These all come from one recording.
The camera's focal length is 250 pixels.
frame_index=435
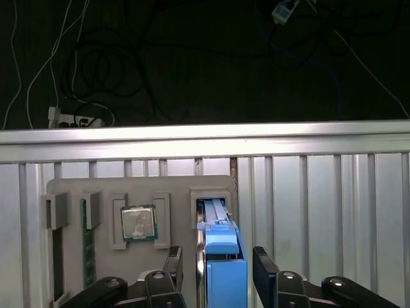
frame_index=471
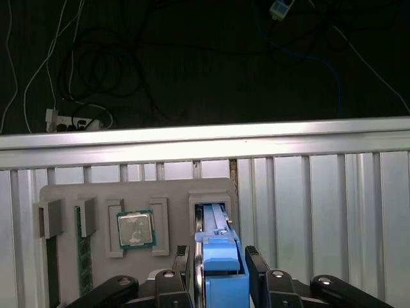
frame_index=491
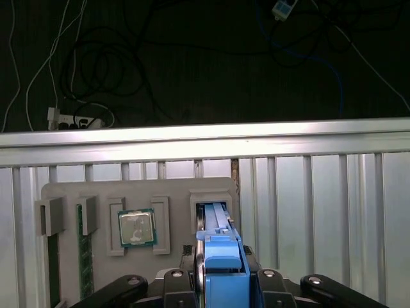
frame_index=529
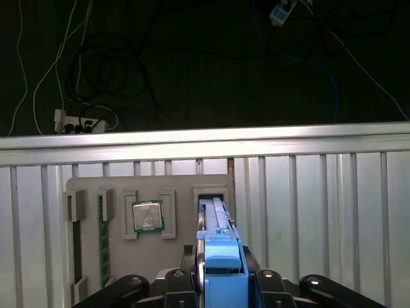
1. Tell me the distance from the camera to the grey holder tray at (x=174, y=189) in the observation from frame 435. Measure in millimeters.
Approximately 279 millimeters.
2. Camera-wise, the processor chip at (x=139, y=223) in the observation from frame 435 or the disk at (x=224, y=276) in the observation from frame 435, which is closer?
The disk is closer to the camera.
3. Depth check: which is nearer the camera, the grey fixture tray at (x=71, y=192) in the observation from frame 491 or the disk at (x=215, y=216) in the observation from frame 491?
Going with the disk.
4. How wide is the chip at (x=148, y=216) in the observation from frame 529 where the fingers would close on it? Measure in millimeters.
Best guess: 36 millimeters.
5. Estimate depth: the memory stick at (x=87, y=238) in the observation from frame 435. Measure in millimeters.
That's 259 millimeters.
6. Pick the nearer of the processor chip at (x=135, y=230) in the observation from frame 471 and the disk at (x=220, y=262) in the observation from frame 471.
Going with the disk.
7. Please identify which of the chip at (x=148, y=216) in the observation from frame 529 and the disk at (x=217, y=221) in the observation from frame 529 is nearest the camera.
That's the disk.
